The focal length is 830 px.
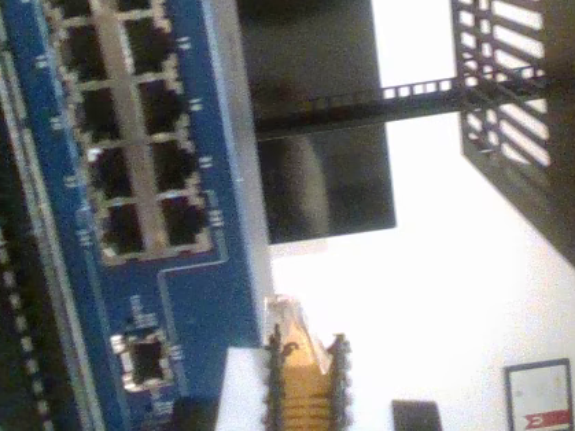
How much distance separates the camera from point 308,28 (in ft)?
3.707

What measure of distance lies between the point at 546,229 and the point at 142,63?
321 mm

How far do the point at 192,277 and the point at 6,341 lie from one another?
1.74 inches

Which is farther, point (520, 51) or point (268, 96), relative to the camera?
point (268, 96)

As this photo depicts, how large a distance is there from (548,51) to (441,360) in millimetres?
3309

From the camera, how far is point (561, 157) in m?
0.410

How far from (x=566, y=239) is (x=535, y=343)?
3.370 metres

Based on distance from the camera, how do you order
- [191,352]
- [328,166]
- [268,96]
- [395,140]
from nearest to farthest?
[191,352] → [268,96] → [328,166] → [395,140]

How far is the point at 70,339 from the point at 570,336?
368.2cm

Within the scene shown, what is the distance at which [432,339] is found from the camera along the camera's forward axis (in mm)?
3554

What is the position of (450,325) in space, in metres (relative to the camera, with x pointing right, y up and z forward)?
(0.691, -0.467, 3.535)

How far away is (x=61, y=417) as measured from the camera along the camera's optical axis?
0.205 m

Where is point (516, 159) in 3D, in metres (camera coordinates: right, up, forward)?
(0.137, 0.033, 0.495)

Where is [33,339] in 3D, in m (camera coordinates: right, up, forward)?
(-0.058, -0.028, 0.196)

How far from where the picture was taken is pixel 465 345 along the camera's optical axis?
140.91 inches

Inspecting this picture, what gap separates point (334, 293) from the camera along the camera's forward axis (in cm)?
328.7

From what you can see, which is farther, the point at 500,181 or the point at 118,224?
the point at 500,181

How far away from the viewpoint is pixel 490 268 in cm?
337.9

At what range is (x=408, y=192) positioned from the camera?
10.502 feet

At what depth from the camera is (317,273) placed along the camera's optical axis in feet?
10.648

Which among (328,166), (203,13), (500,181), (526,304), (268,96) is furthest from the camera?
(526,304)

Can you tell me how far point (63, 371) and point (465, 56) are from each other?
443 mm
